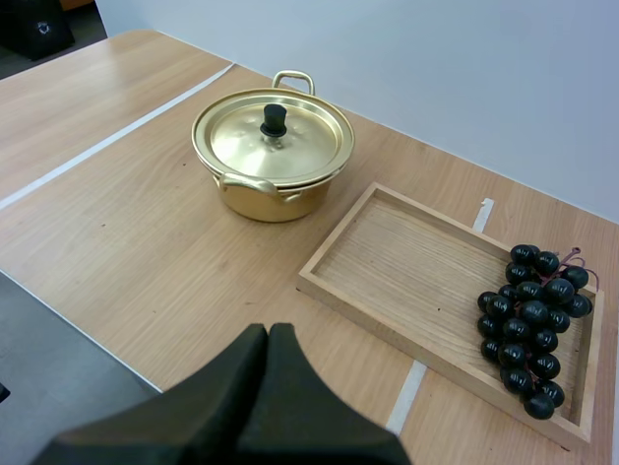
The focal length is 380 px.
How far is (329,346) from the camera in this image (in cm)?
33.7

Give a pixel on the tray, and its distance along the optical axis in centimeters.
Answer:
(390,264), 39.0 centimeters

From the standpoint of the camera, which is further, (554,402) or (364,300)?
(364,300)

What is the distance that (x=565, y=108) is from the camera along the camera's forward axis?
1.392 feet

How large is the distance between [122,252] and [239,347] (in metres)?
0.330

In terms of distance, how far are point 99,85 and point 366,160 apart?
0.409 m

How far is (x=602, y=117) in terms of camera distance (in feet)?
1.347

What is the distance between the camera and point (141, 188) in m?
0.441

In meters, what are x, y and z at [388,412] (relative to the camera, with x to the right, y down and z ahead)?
(0.063, 0.145, 0.304)

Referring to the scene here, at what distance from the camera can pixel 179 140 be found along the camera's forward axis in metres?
0.502

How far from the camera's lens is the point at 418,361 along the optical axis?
1.095 ft

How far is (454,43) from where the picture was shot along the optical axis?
444 mm

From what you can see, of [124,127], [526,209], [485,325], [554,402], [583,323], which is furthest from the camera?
[124,127]

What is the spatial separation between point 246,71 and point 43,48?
244.6 cm

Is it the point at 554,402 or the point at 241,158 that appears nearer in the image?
the point at 554,402

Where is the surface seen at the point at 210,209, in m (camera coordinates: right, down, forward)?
(-0.111, -0.026, 0.429)

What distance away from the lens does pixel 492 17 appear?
1.335 ft

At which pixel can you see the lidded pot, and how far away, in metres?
[263, 203], 0.383 metres

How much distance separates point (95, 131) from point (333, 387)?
17.16 inches
